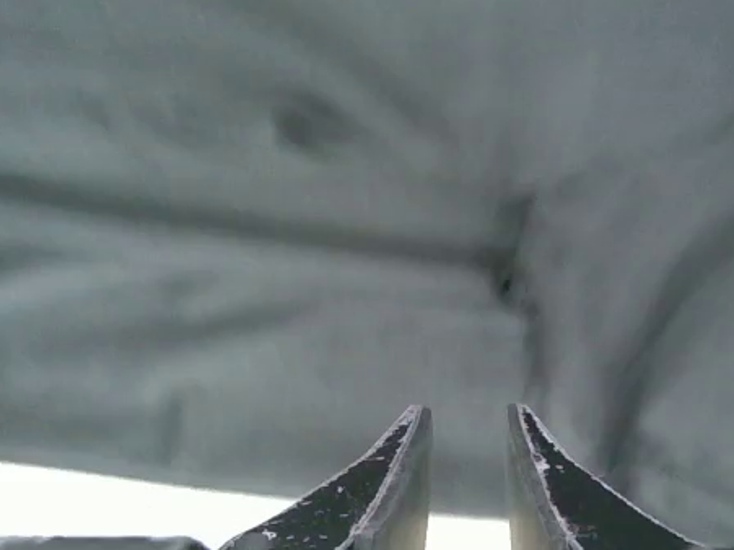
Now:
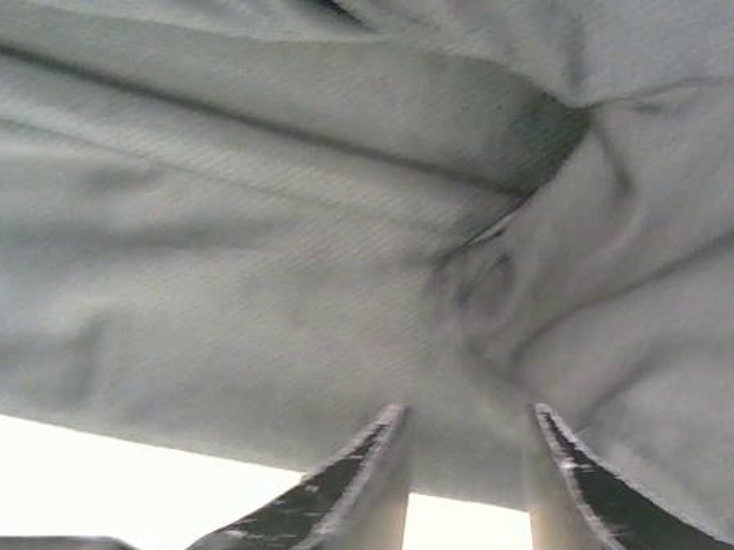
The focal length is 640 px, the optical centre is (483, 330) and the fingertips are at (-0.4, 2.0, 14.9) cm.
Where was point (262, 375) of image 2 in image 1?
[309, 425]
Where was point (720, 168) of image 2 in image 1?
[634, 227]
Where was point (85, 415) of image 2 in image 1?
[173, 470]
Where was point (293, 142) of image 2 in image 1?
[309, 244]
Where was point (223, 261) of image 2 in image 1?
[269, 339]
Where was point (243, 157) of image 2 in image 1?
[273, 259]
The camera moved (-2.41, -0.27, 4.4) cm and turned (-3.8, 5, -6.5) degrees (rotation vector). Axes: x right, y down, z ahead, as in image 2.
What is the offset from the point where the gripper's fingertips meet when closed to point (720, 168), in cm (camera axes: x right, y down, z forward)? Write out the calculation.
Same point in image 1: (634, 227)
Lens distortion: small
Without the rotation = (634, 227) rotated by (3.8, -5, 6.5) degrees = (591, 200)
Disparity in x = 591 - 720 = -129 px
Pixels from centre = 591 - 483 = 108 px
Depth = (focal length * move right - pixels from centre * move ahead) / disparity = (640 * (-2.41) - 108 * 4.4) / (-129) = (-1542.4 - 475.2) / (-129) = -2017.6 / (-129) = 15.6 cm
Right of the camera = (x - centre x) * depth / focal length = (720 - 483) * 15.6 / 640 = 5.8 cm
Down from the camera = (y - centre y) * depth / focal length = (168 - 330) * 15.6 / 640 = -3.9 cm
Offset = (right, down, depth) - fingertips = (5.8, -3.9, 15.6) - (-0.4, 2.0, 14.9) = (6.2, -5.9, 0.7) cm
Is that point where the fingertips would close? no
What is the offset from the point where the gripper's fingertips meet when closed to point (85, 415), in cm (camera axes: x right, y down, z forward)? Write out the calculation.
Same point in image 1: (173, 470)
Lens distortion: small
Without the rotation = (173, 470) rotated by (3.8, -5, 6.5) degrees = (92, 391)
Disparity in y = 391 - 415 = -24 px
Pixels from centre = 391 - 330 = 61 px
Depth = (focal length * move down - pixels from centre * move ahead) / disparity = (640 * (-0.27) - 61 * 4.4) / (-24) = (-172.8 - 268.4) / (-24) = -441.2 / (-24) = 18.4 cm
Right of the camera: about -11.6 cm
Down from the camera: about 2.5 cm
Offset = (right, down, depth) - fingertips = (-11.6, 2.5, 18.4) - (-0.4, 2.0, 14.9) = (-11.2, 0.5, 3.5) cm
Is that point where the fingertips would close? no
